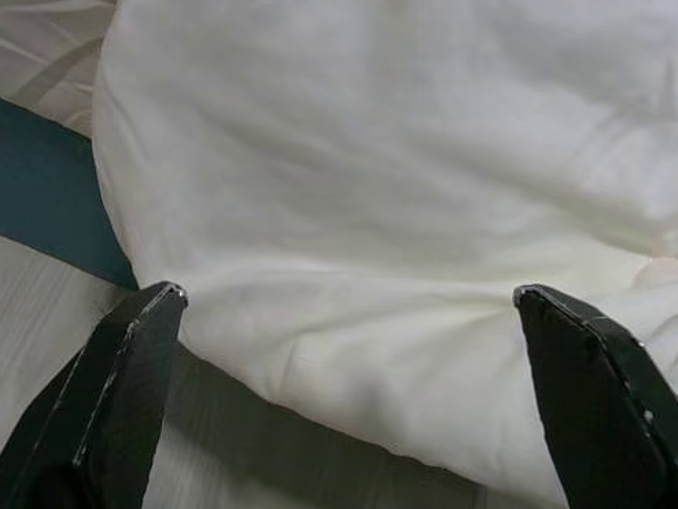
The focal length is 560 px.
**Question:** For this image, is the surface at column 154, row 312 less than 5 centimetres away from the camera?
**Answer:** no

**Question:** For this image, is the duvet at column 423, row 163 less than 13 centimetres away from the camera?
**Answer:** no

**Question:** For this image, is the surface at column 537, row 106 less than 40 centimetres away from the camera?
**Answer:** yes

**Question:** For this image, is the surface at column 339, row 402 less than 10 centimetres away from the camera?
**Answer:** no

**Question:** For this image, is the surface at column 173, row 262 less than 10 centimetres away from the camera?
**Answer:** no

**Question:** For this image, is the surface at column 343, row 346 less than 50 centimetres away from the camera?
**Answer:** yes

